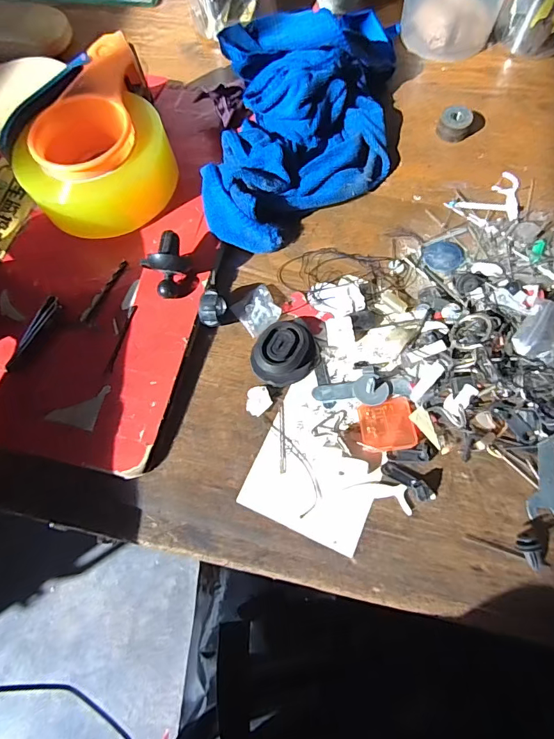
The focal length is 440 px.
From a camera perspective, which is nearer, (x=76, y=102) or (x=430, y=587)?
(x=430, y=587)

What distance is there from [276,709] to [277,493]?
251mm

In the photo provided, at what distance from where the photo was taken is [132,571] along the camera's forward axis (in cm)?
95.9

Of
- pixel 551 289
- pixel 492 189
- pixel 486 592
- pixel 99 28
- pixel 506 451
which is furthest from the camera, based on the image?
pixel 99 28

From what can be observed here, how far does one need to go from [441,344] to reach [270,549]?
0.605 feet

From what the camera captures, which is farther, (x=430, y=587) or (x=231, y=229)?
(x=231, y=229)

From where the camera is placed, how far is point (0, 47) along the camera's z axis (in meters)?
0.455

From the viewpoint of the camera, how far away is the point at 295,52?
367mm

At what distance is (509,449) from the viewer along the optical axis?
0.972 ft

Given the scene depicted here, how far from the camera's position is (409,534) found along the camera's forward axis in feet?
0.919

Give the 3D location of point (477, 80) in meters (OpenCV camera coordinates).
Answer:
(0.202, -0.290, 0.428)

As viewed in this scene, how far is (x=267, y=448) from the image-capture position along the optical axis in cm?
30.6

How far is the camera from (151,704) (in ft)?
2.893

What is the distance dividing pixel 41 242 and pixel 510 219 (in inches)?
15.69

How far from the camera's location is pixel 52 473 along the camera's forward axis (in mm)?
302

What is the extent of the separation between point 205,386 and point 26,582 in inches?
39.28

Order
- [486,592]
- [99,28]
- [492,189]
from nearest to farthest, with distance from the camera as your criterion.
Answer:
[486,592], [492,189], [99,28]

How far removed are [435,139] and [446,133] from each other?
0.012 metres

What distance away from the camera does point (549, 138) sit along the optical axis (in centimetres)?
39.7

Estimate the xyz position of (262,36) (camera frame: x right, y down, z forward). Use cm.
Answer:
(-1.3, -29.1, 37.4)

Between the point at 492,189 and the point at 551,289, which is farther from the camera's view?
the point at 492,189

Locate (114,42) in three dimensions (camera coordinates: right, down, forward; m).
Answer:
(-0.138, -0.279, 0.368)

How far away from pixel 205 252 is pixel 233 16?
0.294 metres
